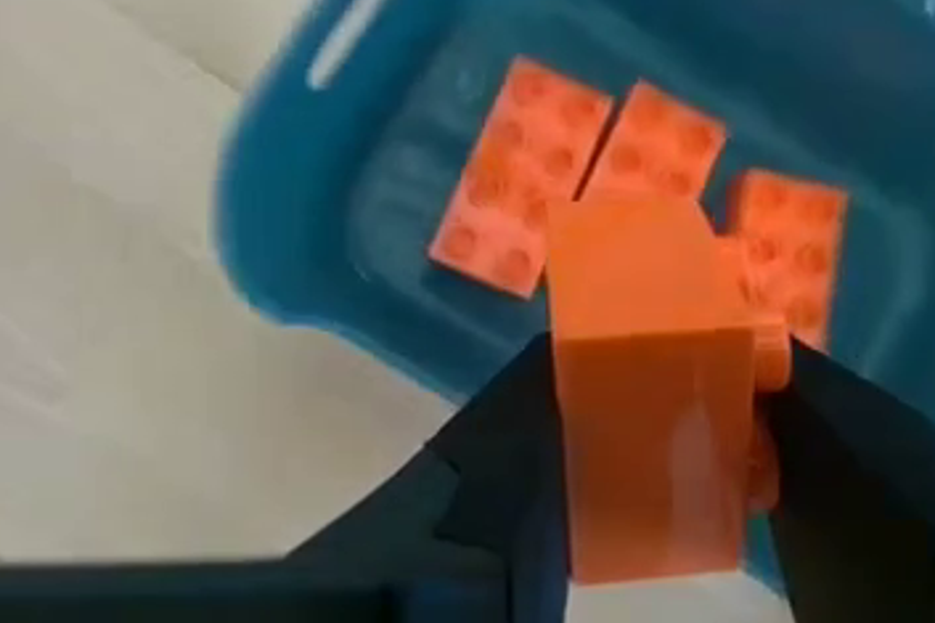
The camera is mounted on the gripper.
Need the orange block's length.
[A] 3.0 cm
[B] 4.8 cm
[B] 4.8 cm
